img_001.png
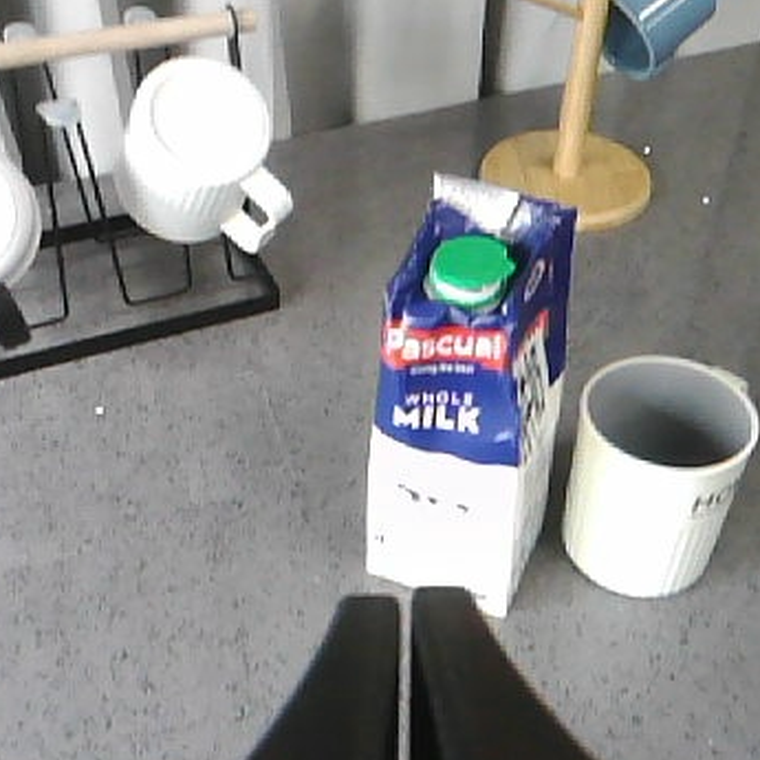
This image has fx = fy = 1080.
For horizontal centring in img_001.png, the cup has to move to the left.
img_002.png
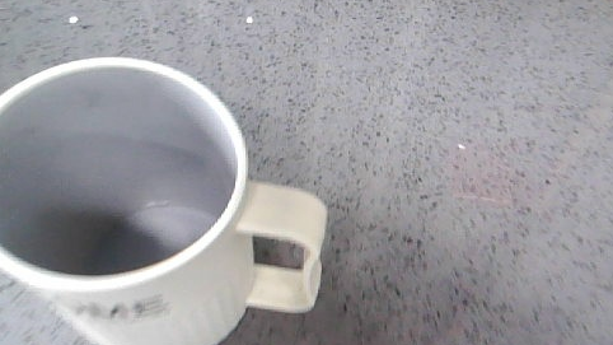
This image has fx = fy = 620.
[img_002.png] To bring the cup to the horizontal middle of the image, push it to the right.
